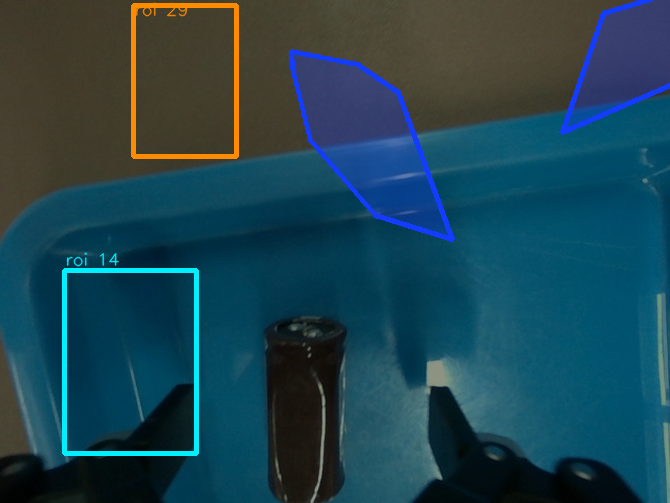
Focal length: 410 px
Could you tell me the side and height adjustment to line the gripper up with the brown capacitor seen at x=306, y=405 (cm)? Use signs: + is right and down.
(0.0, -1.3)
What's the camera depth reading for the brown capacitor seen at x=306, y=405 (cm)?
14.0
